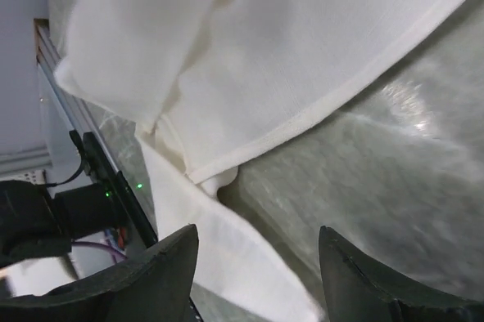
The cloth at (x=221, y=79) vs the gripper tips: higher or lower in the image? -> Higher
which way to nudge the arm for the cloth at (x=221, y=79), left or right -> Left
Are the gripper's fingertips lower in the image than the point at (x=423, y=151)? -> Yes
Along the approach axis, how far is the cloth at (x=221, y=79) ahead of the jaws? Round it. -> Approximately 10 cm
